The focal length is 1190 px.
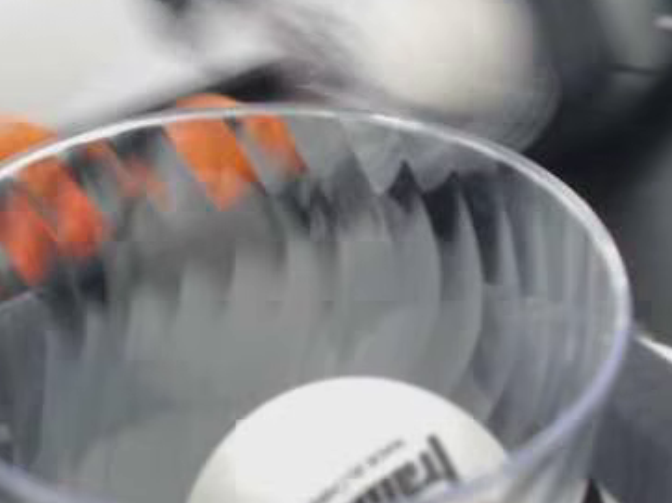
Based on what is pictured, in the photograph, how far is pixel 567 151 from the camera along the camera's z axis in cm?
64.1

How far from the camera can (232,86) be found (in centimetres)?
85.5

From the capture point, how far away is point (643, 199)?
0.586 m

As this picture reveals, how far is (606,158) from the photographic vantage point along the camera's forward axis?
624mm

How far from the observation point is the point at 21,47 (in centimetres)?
90.3

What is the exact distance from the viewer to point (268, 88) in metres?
0.844

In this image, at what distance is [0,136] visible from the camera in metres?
0.820

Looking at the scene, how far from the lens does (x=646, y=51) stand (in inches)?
26.45

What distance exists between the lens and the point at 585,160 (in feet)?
2.068

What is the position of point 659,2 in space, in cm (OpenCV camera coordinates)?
(18.9, -14.6, 70.5)
